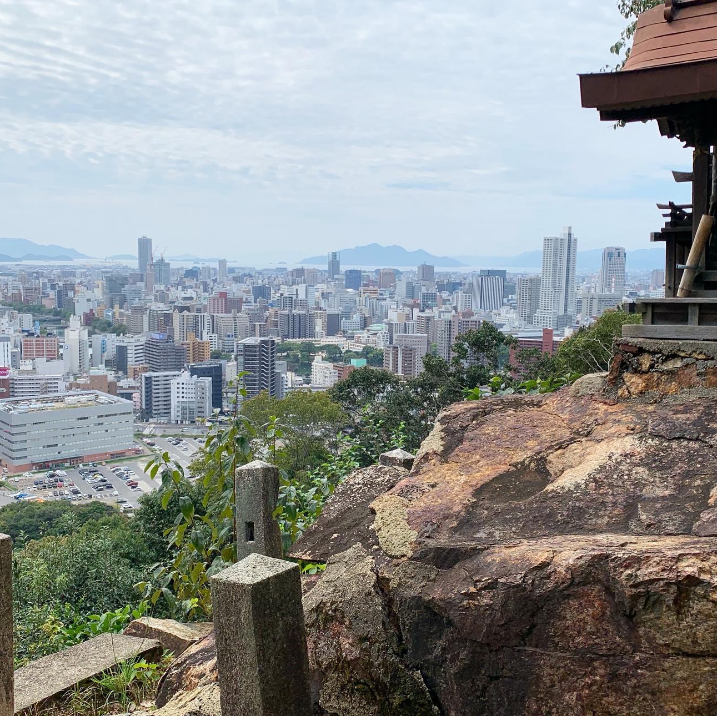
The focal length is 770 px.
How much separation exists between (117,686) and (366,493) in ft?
4.10

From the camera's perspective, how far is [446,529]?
224cm

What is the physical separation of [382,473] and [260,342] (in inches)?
2142

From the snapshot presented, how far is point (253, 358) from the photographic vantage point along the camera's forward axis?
56914 mm

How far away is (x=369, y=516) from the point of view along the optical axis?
252 centimetres

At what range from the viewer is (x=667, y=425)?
2472 mm

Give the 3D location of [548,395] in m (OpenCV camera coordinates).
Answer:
(0.78, 0.15, 3.17)

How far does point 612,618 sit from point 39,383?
76.7 meters

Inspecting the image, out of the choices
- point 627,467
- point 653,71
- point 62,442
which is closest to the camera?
point 627,467

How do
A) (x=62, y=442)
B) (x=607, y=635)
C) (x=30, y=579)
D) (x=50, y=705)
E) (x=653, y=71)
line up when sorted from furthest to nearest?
(x=62, y=442) > (x=30, y=579) > (x=653, y=71) > (x=50, y=705) > (x=607, y=635)

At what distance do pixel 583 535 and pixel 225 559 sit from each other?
7.07ft

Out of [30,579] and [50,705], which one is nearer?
[50,705]

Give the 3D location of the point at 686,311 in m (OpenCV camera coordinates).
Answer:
(1.36, -0.19, 3.18)

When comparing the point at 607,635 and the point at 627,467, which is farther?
the point at 627,467

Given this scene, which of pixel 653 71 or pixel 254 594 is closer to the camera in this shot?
pixel 254 594

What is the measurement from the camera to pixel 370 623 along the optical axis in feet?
6.99

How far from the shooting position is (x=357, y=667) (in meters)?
2.13

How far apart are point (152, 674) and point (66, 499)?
37767 mm

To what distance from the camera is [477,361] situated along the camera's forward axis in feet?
49.2

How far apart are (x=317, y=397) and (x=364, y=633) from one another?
62.3 feet

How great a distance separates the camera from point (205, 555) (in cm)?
406

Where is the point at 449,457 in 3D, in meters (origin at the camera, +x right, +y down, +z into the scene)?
(0.32, 0.35, 2.71)

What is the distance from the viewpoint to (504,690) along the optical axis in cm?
187
